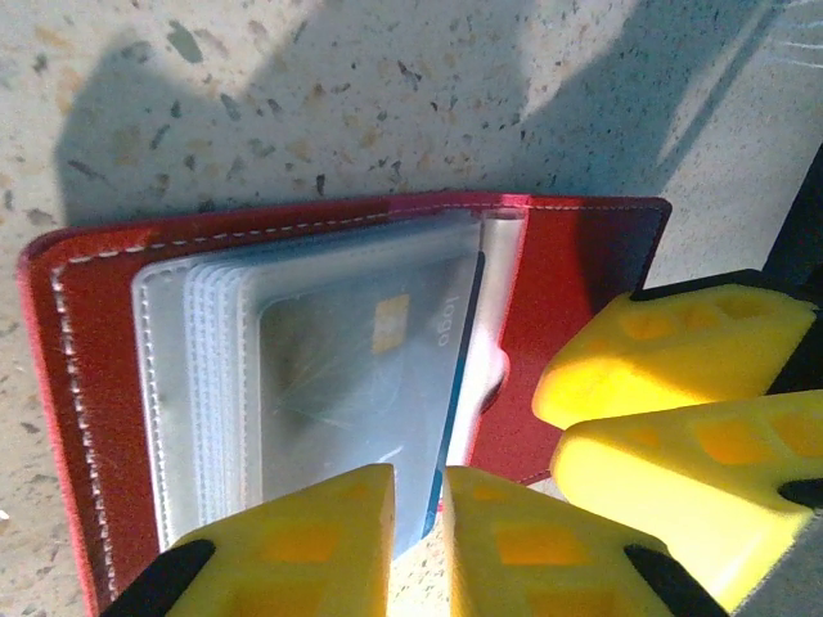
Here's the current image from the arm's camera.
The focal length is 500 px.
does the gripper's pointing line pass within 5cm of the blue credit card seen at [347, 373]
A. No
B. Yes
B
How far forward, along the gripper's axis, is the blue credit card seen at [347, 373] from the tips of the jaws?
1.0cm
